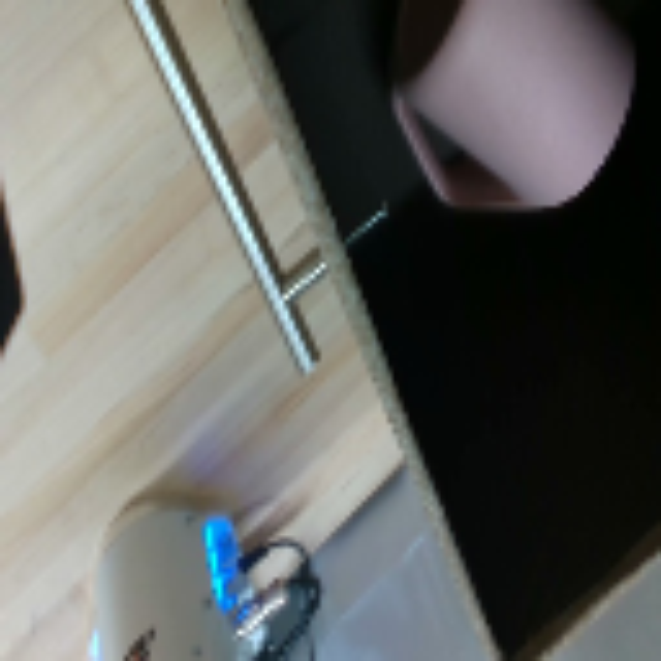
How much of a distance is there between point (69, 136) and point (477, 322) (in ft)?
1.309

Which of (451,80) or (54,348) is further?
(54,348)

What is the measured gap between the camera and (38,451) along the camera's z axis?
0.657 metres

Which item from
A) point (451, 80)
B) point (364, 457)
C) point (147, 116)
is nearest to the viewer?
point (451, 80)

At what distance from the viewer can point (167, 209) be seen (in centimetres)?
61.2

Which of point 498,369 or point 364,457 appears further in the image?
point 364,457

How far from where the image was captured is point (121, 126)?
0.572 meters

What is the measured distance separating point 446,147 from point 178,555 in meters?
0.466

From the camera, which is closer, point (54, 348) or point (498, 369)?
point (498, 369)

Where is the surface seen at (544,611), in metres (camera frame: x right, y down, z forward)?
(0.089, 0.088, 0.268)

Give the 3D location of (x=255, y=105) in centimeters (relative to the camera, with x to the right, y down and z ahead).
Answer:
(-7.1, -15.7, 60.0)

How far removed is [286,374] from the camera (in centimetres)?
72.2

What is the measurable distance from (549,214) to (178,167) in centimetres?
37.0

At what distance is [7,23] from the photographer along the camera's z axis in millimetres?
516

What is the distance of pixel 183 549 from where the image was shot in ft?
2.262

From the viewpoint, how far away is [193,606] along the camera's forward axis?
2.141 ft

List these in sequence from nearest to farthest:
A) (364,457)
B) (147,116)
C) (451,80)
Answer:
1. (451,80)
2. (147,116)
3. (364,457)

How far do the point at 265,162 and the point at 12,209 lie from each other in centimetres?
22.8

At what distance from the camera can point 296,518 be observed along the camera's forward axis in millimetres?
805

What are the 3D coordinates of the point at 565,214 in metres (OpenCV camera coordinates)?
(0.127, -0.047, 0.349)

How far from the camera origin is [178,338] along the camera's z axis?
663mm

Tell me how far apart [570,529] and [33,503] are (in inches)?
22.86

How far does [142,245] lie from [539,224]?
1.308 feet
